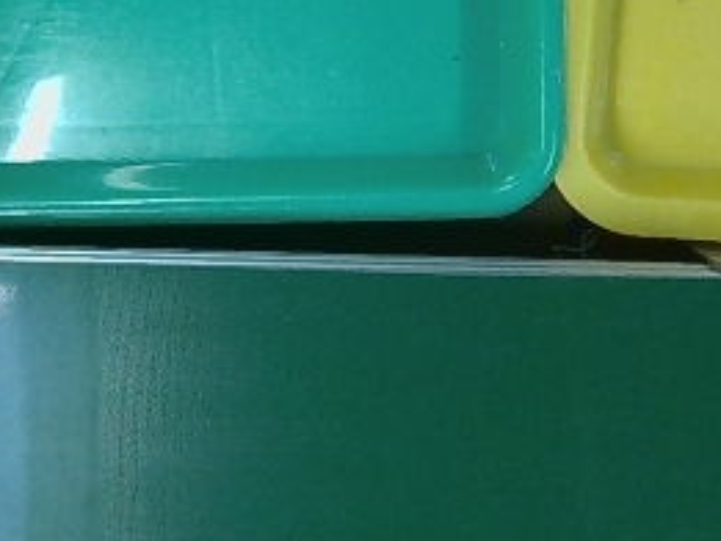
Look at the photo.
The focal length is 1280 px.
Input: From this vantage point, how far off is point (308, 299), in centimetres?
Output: About 42.2 cm from the camera.
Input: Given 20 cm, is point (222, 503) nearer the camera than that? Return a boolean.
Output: false
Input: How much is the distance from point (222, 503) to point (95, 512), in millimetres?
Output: The distance is about 43 mm.
